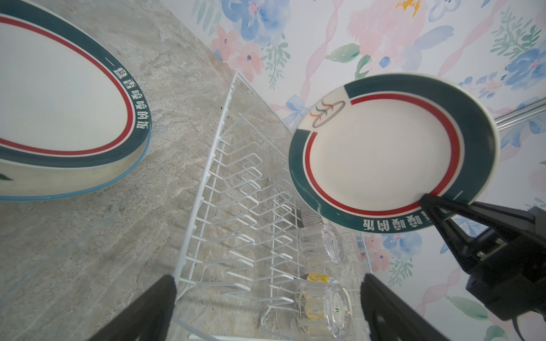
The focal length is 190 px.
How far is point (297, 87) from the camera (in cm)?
58.6
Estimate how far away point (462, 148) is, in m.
0.191
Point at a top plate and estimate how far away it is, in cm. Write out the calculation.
Location: (397, 137)
Edge pixels: (394, 73), (394, 232)
Size in the image = 232 − 73 = 159 px
Actual size ≈ 18.4 cm
Distance from the camera = focal length × actual size ÷ size in the image = 190 × 18.4 ÷ 159 = 22.0 cm
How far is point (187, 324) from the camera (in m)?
0.225
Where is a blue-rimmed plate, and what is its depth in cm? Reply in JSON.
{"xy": [74, 110], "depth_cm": 20.6}
